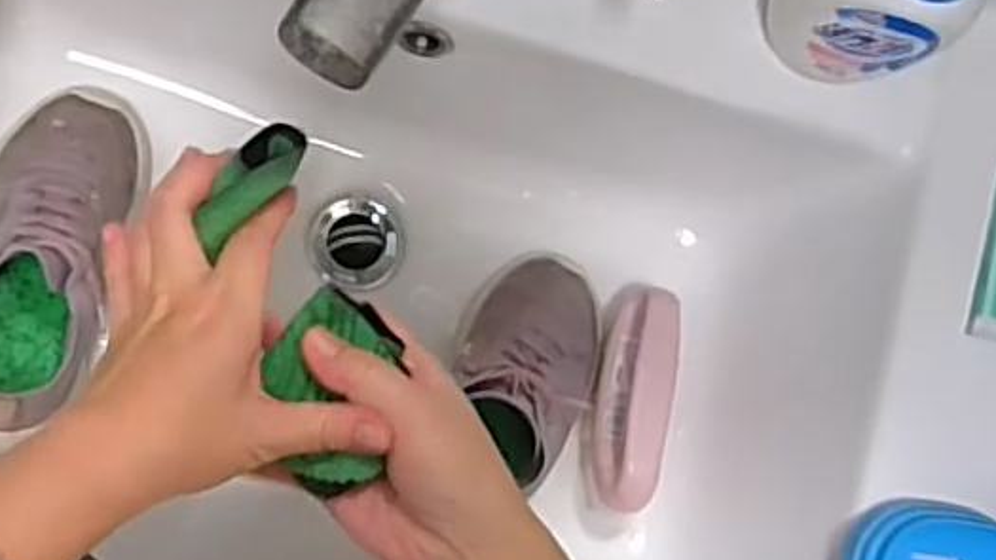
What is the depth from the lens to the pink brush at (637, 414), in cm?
61.1
